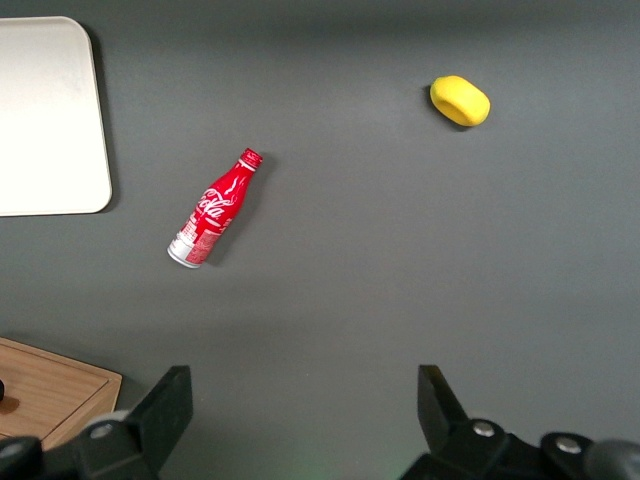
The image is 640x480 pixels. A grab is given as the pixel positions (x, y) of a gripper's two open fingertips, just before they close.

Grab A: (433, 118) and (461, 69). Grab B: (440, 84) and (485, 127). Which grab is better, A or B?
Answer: A

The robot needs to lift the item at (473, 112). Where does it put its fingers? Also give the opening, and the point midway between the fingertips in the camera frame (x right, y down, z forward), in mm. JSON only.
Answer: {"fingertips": [[450, 70], [467, 133]], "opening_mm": 87, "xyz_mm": [185, -191, 529]}

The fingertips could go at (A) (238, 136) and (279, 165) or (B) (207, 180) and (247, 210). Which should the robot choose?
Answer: B

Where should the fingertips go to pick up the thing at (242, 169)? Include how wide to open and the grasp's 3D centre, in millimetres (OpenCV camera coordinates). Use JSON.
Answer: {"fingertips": [[198, 191], [240, 220]], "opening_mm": 72, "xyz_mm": [-149, -49, 552]}

